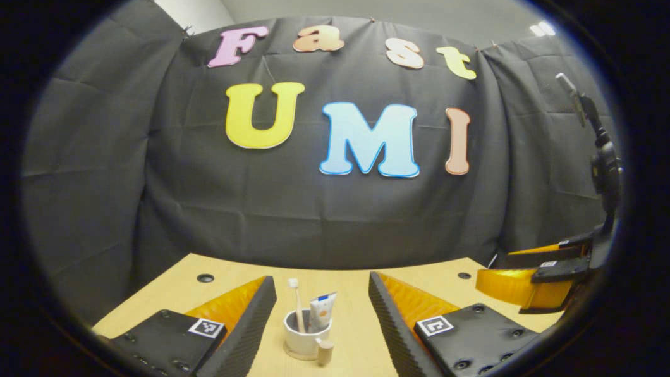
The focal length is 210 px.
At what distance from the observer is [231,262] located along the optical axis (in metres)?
0.66

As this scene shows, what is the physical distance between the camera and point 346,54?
83.4 cm

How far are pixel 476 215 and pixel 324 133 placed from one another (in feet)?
2.92

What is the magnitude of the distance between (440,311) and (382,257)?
0.82 meters

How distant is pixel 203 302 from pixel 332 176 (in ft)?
2.29

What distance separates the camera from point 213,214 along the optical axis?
77.9 cm

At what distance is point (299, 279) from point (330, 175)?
0.47 meters

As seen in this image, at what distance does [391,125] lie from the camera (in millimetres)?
817

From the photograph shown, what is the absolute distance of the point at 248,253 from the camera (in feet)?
2.59

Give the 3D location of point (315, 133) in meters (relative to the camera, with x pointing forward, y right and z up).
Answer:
(0.826, -0.082, 0.263)

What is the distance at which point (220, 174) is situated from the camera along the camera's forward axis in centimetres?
79.2

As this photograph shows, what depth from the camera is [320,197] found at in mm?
823

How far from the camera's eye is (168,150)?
0.75 metres

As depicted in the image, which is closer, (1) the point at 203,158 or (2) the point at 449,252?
(1) the point at 203,158

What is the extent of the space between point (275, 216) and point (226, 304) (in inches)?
29.48

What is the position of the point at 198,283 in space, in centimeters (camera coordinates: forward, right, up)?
(46.3, -42.0, -34.4)

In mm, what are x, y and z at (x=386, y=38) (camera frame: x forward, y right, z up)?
(832, 320, 971)

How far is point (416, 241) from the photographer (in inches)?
33.43

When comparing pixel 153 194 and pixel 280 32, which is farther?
pixel 280 32

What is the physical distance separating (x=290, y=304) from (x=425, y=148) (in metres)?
0.85
